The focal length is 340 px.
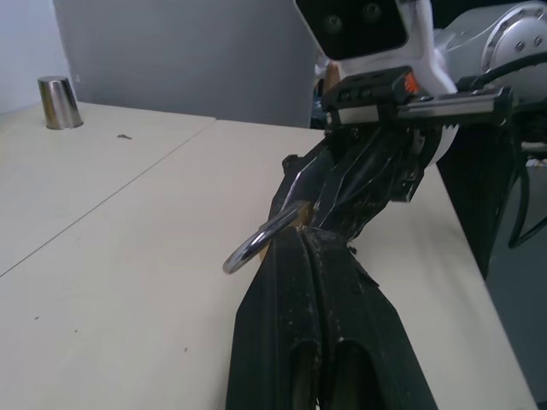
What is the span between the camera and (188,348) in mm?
218

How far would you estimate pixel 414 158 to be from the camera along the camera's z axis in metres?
0.149

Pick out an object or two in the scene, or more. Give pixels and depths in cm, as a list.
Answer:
- shackle (255, 244): 10.2 cm

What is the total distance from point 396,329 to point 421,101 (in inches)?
4.16

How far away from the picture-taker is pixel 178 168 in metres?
0.457

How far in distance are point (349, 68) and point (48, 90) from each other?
618mm

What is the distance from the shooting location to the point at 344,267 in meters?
0.072

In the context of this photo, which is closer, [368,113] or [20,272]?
[368,113]

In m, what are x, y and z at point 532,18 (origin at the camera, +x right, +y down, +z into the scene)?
(0.143, -0.105, 0.183)

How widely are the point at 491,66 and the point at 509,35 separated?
17mm

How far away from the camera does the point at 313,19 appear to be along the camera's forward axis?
0.438ft

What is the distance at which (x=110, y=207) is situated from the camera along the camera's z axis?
0.368 metres

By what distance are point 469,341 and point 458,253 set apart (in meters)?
0.103

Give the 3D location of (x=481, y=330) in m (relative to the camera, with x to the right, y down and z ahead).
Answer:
(0.149, 0.088, 0.238)

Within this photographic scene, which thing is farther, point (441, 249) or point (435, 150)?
point (441, 249)

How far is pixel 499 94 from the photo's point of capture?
0.384 feet

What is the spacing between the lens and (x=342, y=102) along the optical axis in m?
0.149

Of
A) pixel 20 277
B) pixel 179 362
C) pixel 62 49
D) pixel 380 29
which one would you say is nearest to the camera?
pixel 380 29
